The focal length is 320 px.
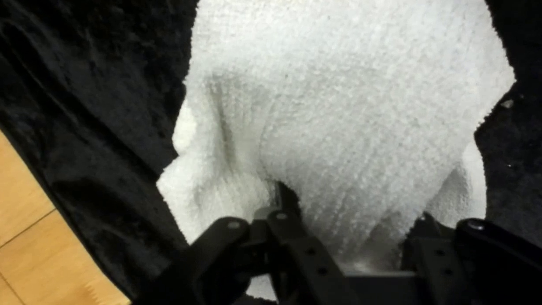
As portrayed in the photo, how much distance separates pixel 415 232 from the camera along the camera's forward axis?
0.382 ft

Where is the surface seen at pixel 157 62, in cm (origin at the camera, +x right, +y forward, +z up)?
(-6.4, 18.2, 5.0)

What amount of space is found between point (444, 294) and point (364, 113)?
58mm

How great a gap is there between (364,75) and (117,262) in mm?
193

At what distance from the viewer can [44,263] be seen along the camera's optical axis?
22.7 cm

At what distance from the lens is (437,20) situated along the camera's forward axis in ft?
0.341

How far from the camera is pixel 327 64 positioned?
0.357 feet

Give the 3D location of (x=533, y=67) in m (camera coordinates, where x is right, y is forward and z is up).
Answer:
(0.126, 0.155, 0.041)

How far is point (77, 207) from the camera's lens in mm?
202

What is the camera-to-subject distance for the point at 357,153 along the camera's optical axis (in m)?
0.112

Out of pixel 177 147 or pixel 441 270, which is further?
pixel 177 147

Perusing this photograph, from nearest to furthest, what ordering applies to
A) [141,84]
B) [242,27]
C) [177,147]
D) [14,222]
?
[242,27], [177,147], [141,84], [14,222]

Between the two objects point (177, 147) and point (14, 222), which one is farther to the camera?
point (14, 222)

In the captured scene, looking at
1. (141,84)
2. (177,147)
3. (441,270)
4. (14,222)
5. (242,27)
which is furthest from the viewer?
(14,222)

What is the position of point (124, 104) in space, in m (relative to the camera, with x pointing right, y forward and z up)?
(-0.086, 0.190, 0.028)

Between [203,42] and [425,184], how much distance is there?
0.094 meters

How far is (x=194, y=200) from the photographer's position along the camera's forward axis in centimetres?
13.6

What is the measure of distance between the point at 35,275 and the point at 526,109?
0.321 meters

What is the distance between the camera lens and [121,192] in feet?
0.651

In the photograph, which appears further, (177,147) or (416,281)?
(177,147)

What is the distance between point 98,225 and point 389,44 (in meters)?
0.196

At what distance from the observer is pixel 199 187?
135 mm

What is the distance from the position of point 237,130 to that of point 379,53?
59mm
